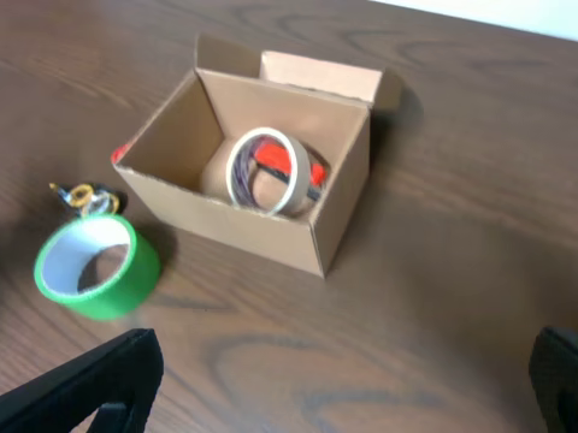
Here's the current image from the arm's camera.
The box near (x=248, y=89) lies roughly 0.356 metres from the fingertips.
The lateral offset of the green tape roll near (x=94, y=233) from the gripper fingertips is 0.247 metres to the left.
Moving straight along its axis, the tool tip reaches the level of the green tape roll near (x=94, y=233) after 0.267 metres.
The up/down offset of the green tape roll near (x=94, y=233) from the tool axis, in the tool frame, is 0.105 metres down.
